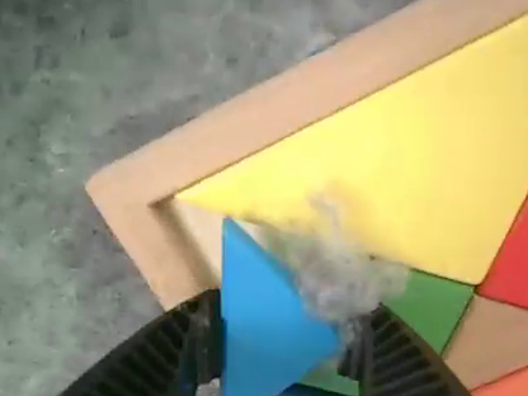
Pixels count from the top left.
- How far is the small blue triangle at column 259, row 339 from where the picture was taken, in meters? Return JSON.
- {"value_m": 0.115}
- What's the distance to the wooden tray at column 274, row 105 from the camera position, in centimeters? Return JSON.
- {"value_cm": 11.4}
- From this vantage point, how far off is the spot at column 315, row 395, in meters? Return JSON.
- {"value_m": 0.137}
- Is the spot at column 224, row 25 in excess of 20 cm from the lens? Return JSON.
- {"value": false}
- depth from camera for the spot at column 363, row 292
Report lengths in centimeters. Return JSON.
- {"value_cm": 11.2}
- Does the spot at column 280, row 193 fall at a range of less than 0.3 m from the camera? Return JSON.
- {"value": true}
